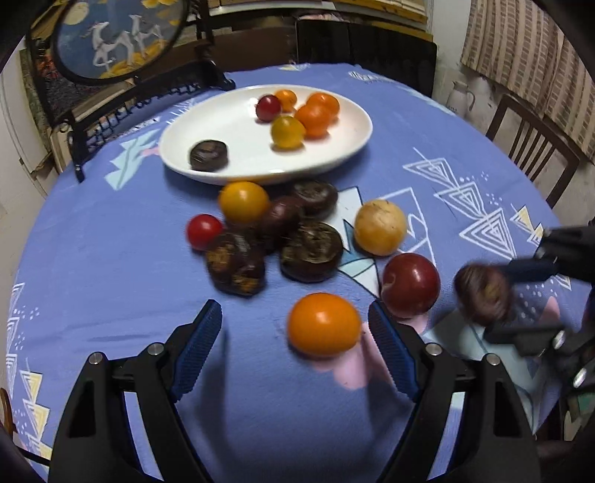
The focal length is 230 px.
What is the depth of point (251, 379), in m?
0.115
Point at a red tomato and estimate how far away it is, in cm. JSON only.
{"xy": [203, 232], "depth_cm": 15.2}
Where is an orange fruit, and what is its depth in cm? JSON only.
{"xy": [323, 323], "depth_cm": 10.7}
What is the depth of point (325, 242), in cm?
14.2
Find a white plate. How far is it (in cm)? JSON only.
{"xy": [230, 123], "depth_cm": 28.3}
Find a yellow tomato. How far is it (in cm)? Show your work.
Location: (243, 202)
Edges: (220, 209), (267, 195)
Size in pixels = √((267 - 220)² + (209 - 195)²) = 49 px
Real size ≈ 3.7 cm
Distance from the camera = focal length × real size / size in pixels = 230 × 3.7 / 49 = 17.4 cm
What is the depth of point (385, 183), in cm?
21.1
